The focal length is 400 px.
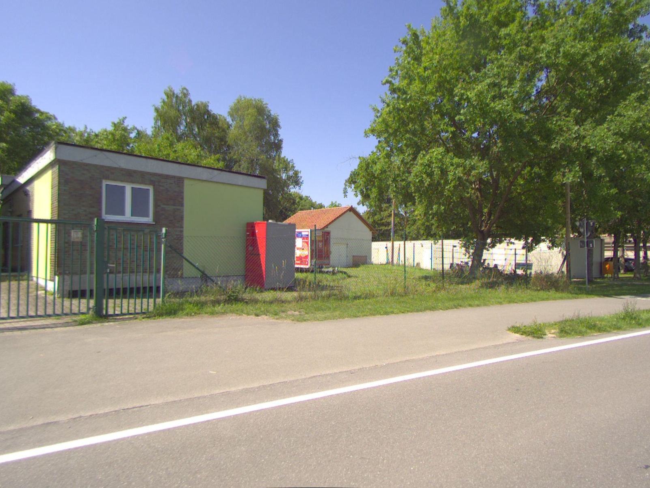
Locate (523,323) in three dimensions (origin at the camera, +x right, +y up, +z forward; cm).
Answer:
(379, -146, 775)

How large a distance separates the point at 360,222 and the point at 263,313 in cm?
2861

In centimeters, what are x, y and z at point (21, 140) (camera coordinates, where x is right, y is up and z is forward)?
(-2759, 897, 3565)

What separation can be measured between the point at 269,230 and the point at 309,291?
3628 millimetres

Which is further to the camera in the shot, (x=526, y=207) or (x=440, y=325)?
(x=526, y=207)

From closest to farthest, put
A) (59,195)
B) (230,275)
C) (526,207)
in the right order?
(59,195) → (230,275) → (526,207)

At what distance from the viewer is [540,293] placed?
13.1 m

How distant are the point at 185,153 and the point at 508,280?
92.1ft

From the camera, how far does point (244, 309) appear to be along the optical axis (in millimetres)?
8824

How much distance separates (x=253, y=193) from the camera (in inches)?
579

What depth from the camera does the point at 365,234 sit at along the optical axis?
37214 mm

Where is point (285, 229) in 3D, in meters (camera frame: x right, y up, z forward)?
(-1.40, 0.48, 14.02)

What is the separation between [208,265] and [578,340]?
34.6 feet

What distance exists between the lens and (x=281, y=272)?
45.5 feet

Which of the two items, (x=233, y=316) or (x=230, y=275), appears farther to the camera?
(x=230, y=275)

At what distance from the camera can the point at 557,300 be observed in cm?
1184

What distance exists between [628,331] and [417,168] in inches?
362

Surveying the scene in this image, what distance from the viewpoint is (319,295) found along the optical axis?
34.3ft

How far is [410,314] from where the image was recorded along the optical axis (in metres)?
8.78

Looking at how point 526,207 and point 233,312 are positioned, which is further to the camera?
point 526,207

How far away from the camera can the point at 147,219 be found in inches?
471

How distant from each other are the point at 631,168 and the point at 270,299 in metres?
11.8

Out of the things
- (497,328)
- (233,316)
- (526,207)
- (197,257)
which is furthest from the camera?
(526,207)
